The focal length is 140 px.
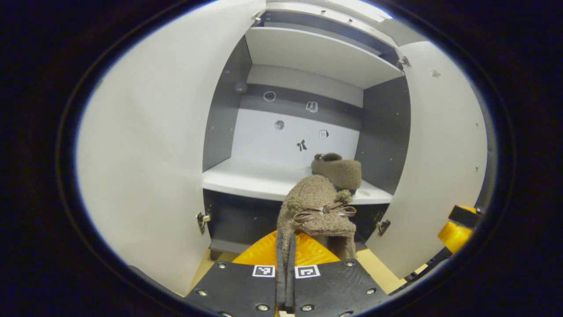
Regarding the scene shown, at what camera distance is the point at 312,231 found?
109 millimetres

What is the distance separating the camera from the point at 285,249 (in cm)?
9.4
